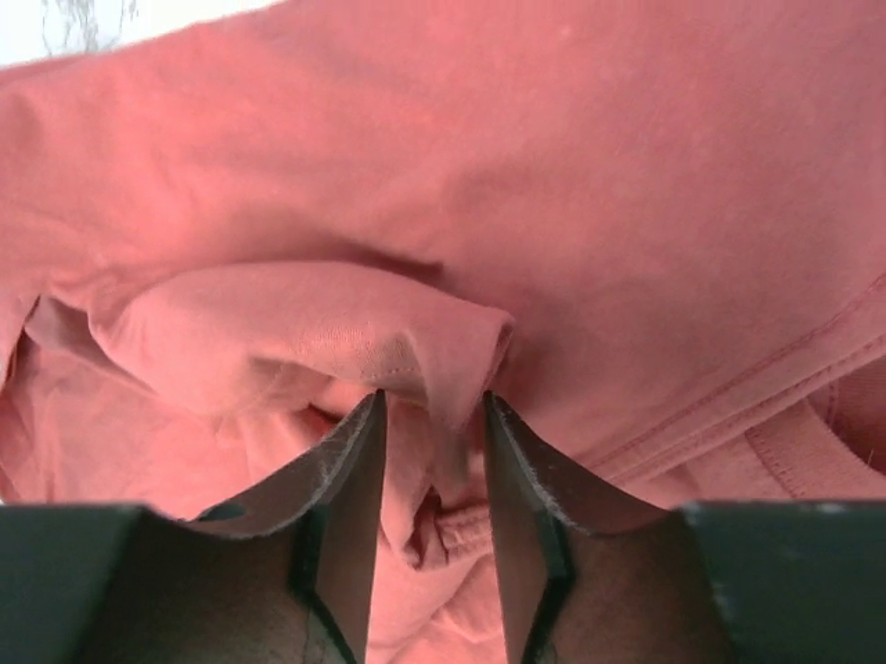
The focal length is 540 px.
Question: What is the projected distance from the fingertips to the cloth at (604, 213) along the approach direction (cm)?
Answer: 4.7

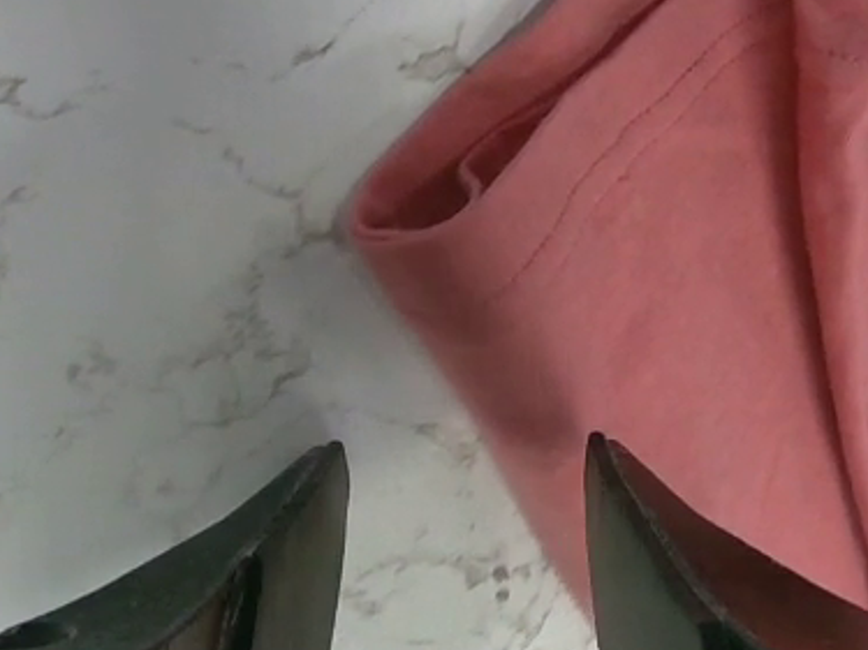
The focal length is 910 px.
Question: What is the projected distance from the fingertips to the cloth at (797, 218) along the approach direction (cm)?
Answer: 7.5

